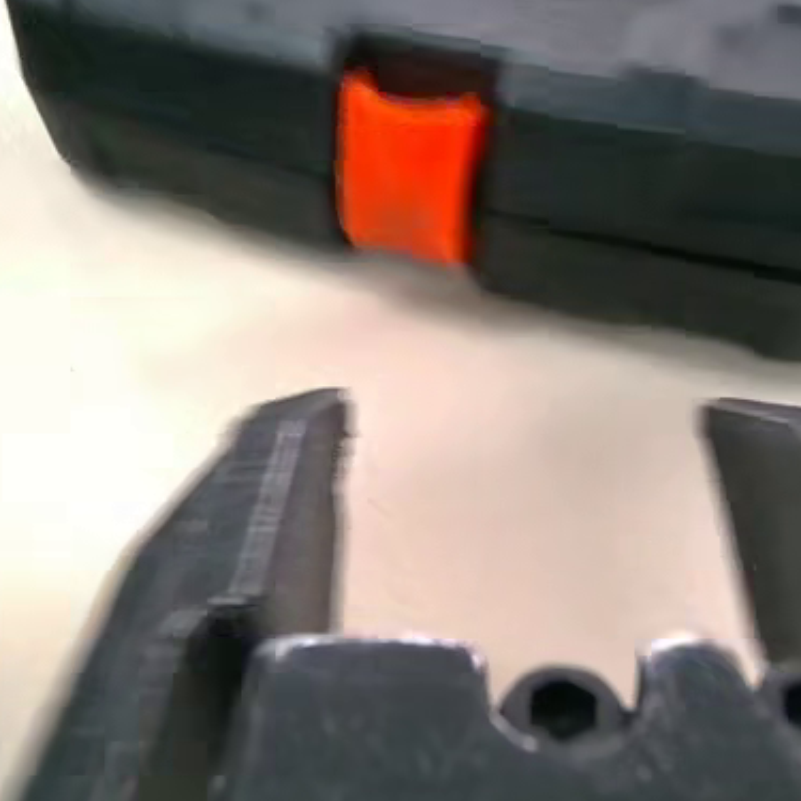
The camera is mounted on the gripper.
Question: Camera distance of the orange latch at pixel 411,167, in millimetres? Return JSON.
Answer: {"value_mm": 182}

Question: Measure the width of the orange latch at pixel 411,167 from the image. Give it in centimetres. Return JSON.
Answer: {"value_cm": 3.1}

